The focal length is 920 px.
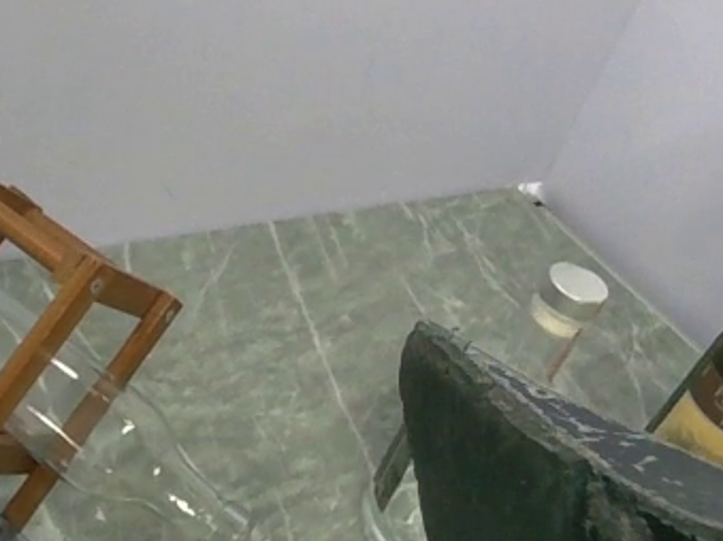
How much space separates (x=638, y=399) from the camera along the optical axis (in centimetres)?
85.4

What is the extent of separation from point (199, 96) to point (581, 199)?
507 mm

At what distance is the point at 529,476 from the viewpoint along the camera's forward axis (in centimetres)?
10.5

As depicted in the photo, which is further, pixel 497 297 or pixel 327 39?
pixel 497 297

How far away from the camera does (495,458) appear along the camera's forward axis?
0.376 feet

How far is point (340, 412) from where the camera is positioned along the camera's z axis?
71.9 centimetres

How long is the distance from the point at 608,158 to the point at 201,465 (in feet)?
1.983

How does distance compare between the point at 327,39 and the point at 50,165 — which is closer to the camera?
the point at 50,165

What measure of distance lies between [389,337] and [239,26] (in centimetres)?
28.9

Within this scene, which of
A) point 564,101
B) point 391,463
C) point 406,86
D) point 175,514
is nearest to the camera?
point 175,514

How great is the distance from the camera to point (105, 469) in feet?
1.958

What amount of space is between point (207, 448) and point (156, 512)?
68 millimetres

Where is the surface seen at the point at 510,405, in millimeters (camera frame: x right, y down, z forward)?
(17, 16, 114)

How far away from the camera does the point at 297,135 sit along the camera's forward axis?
0.828 metres

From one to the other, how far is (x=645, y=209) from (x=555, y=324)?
0.538 meters

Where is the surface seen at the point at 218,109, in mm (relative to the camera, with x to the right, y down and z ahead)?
(-120, -134, 757)

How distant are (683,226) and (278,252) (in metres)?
0.417

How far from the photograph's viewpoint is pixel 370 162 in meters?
0.912

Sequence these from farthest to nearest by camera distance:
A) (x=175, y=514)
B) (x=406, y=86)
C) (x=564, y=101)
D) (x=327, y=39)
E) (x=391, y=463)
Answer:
(x=564, y=101), (x=406, y=86), (x=327, y=39), (x=391, y=463), (x=175, y=514)

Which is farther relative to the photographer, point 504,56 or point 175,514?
point 504,56

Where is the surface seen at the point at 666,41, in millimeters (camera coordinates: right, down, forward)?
(292, -226, 968)

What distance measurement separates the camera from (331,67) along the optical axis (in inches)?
31.38

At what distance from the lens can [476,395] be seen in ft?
0.397
